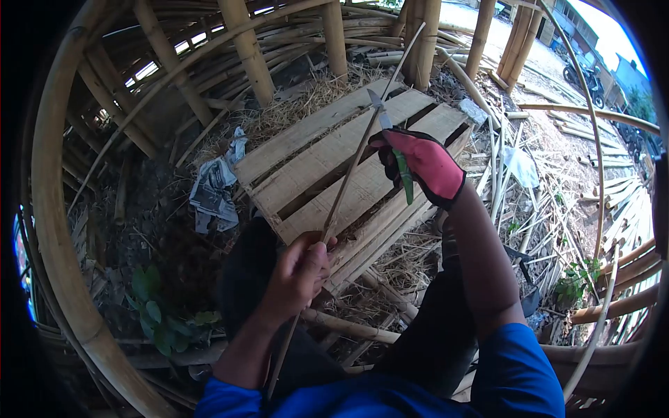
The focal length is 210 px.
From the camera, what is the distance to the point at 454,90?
1.21 m

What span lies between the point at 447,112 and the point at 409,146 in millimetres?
381

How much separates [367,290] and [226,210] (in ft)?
2.11

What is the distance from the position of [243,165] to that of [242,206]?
0.42m

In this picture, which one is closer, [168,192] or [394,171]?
[394,171]

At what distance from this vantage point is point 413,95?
57.6cm

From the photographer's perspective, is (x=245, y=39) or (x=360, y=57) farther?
(x=360, y=57)

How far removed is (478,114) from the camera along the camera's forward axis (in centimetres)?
103.2

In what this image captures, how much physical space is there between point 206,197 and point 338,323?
0.72 meters

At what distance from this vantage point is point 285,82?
1.26 m

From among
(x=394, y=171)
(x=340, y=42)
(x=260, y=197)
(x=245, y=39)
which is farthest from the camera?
(x=340, y=42)

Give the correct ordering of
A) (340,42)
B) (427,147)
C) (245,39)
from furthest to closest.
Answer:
(340,42), (245,39), (427,147)

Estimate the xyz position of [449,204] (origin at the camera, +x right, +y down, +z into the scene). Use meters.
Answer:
(0.160, -0.001, 0.292)

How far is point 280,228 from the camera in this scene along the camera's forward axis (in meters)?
0.39

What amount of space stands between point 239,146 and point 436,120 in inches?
34.11

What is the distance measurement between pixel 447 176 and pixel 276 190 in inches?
13.18

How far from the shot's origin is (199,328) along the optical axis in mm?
553

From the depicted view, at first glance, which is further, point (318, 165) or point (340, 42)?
point (340, 42)

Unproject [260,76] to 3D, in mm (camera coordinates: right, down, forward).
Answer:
(-423, -668, 903)

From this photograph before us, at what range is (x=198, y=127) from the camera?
110.5 cm

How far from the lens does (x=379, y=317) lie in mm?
664

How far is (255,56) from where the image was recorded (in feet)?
2.62

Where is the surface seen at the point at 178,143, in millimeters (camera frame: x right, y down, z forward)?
(-1050, -396, 1030)
